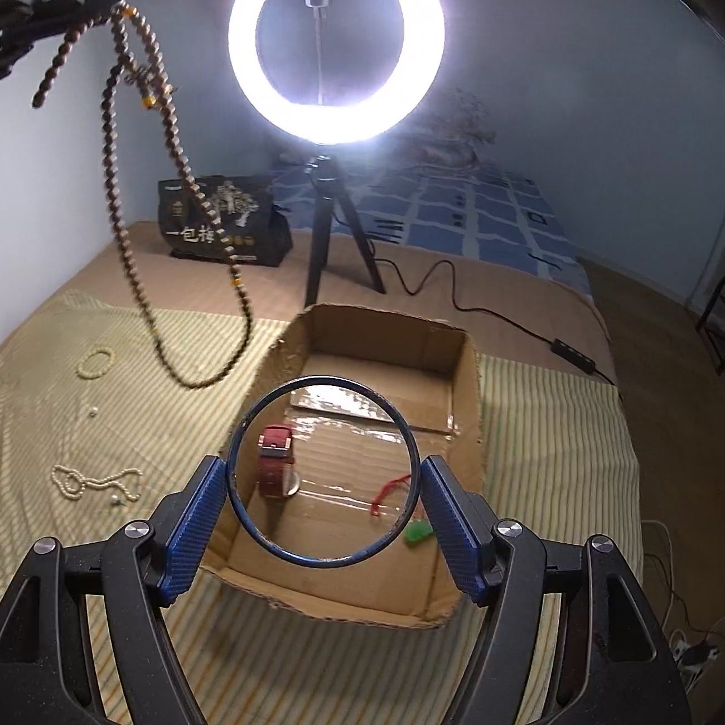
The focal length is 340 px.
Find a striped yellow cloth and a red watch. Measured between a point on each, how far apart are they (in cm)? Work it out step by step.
Striped yellow cloth: pixel (51, 424), depth: about 32.1 cm
Red watch: pixel (273, 463), depth: about 22.8 cm
Offset across the image: about 30.0 cm
Depth offset = 32.1 - 22.8 = 9.3 cm
Total distance = sqrt(offset across the image^2 + depth offset^2) = sqrt(30.0^2 + 9.3^2) = 31.4 cm
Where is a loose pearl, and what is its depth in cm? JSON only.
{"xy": [93, 412], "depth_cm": 33.1}
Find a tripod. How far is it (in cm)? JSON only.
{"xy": [322, 209], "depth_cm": 37.3}
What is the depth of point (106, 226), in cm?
61.6
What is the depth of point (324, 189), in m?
0.361
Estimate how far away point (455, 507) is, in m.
0.083
